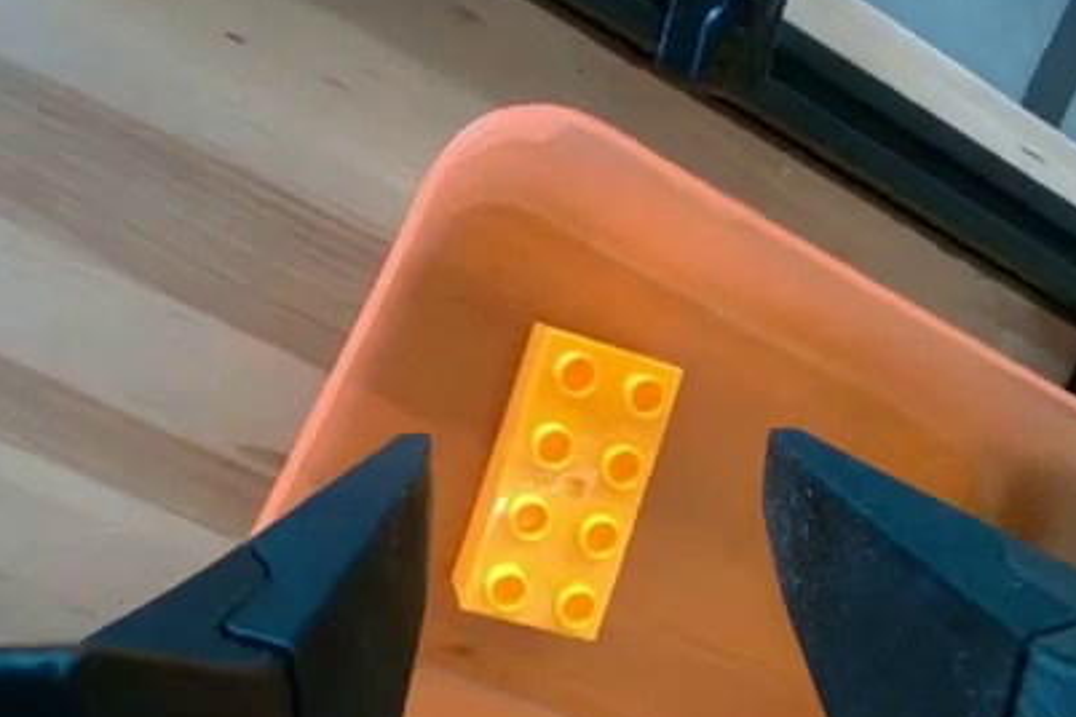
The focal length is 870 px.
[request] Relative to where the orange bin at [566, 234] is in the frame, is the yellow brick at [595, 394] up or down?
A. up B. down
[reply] B.
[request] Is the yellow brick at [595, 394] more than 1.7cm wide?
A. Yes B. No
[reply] A.
